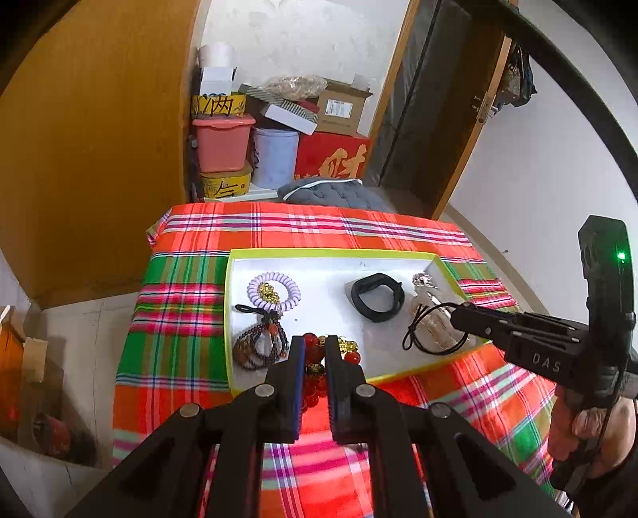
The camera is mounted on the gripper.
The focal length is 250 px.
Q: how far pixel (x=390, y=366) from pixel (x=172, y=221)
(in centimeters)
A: 34.2 centimeters
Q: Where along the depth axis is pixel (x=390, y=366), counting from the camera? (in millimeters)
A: 224 millimeters
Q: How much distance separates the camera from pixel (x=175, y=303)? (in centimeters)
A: 22.2 centimeters
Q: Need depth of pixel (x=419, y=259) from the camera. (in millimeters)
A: 326 millimeters
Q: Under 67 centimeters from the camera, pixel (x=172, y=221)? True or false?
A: true
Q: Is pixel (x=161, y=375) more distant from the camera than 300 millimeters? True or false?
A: false
